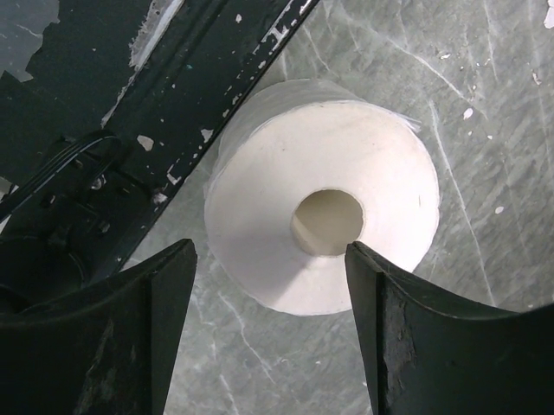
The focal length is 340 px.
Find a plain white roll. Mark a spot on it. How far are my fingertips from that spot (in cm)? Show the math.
Where the fingertips would meet: at (276, 243), depth: about 14.9 cm
Plain white roll: at (305, 142), depth: about 14.1 cm
Forward = object depth - fingertip depth = 14.1 - 14.9 = -0.8 cm
Right of the fingertips: about 1.2 cm
Down from the fingertips: about -4.3 cm
Straight-line distance = sqrt(forward^2 + right^2 + down^2) = sqrt((-0.8)^2 + 1.2^2 + (-4.3)^2) = 4.5 cm
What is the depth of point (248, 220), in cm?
15.4
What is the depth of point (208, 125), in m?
0.233
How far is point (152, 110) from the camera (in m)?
0.224
